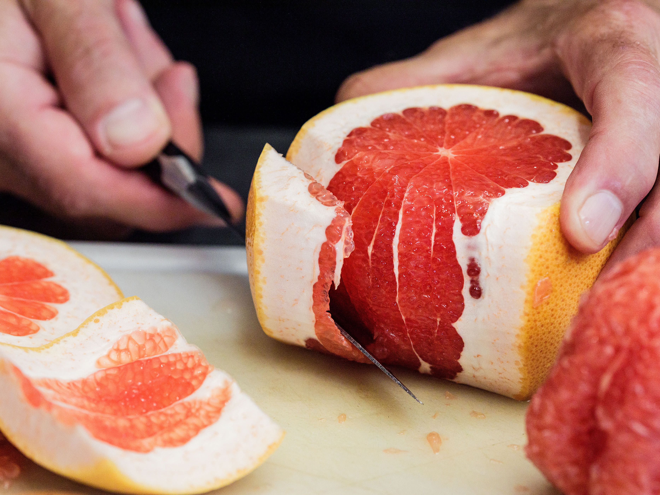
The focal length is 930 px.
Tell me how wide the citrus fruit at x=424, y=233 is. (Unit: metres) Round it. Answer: About 0.09 metres.
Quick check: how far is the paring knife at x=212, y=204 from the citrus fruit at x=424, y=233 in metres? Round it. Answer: About 0.11 metres.
